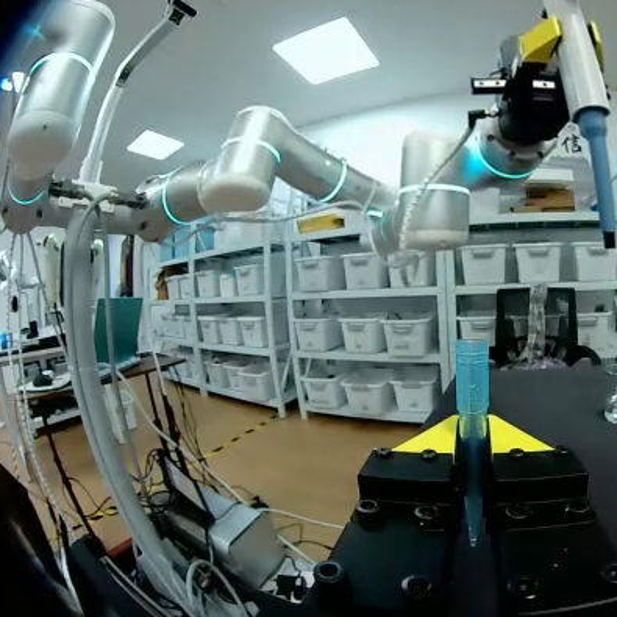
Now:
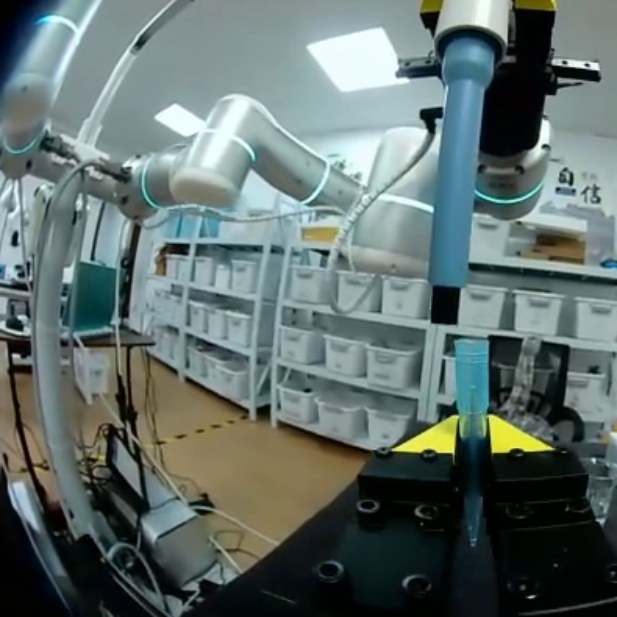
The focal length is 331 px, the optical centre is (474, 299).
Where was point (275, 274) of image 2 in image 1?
[280, 271]
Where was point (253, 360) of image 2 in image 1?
[273, 358]
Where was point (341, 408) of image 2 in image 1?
[367, 386]
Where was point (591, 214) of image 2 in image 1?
[574, 163]
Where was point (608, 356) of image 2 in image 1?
[611, 294]
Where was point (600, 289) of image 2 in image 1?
[594, 232]
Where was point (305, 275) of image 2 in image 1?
[310, 266]
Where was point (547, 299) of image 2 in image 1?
[546, 248]
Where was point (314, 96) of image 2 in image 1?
[285, 93]
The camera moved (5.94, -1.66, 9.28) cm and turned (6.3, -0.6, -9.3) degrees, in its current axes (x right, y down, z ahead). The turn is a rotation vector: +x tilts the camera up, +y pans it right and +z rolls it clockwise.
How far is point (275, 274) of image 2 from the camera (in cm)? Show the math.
In image 1: (280, 271)
Lens distortion: too large to triangulate
Estimated depth: about 226.7 cm
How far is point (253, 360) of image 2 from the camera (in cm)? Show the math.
In image 1: (273, 358)
Lens distortion: too large to triangulate
Estimated depth: about 201.1 cm
